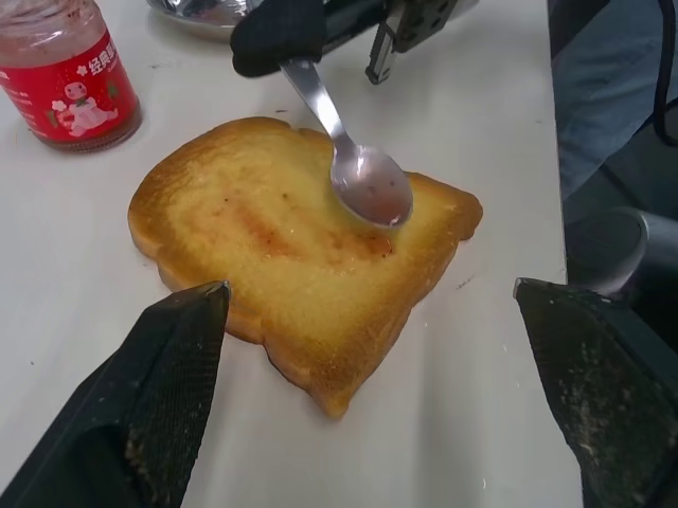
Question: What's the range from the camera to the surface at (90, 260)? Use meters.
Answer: About 0.189 meters

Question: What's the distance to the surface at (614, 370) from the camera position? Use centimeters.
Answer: About 6.6 centimeters

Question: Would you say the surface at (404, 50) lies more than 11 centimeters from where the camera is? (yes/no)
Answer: Yes

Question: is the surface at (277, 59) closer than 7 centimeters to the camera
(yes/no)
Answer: No

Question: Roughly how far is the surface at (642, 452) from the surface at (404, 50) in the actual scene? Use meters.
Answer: About 0.189 meters

